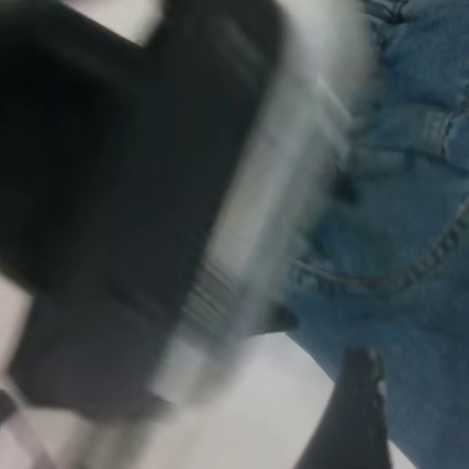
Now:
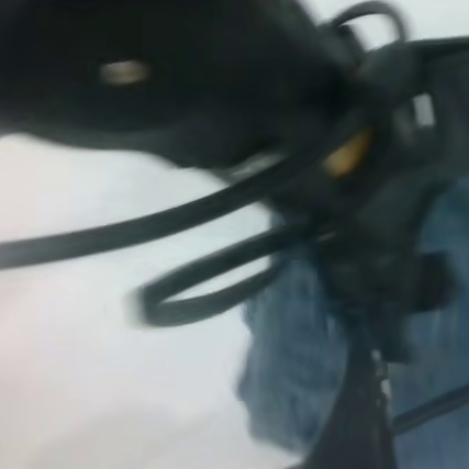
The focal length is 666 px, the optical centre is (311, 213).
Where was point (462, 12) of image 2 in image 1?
out of view
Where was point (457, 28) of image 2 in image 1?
out of view
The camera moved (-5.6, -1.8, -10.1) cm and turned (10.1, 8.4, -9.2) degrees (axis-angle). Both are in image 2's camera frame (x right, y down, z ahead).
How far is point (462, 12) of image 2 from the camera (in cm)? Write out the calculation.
Match in image 1: out of view, so can't triangulate
Estimated depth: about 54.0 cm
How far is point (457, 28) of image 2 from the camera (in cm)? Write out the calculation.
Match in image 1: out of view, so can't triangulate
Estimated depth: about 53.5 cm
